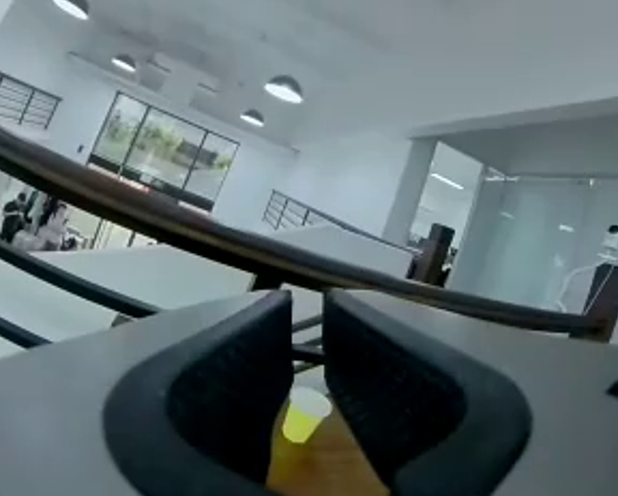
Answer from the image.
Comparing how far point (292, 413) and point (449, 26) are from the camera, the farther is point (449, 26).
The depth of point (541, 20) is 169 cm.
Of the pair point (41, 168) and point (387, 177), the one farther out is point (387, 177).
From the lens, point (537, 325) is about 106 cm away.
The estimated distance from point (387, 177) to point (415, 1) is 203 cm.
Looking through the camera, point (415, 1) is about 267 cm away.
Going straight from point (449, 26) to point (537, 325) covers 311 cm.
